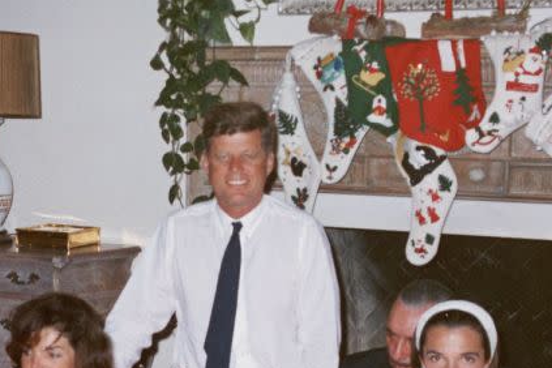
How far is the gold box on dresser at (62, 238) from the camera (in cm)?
495.7
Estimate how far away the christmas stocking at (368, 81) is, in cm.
443.4
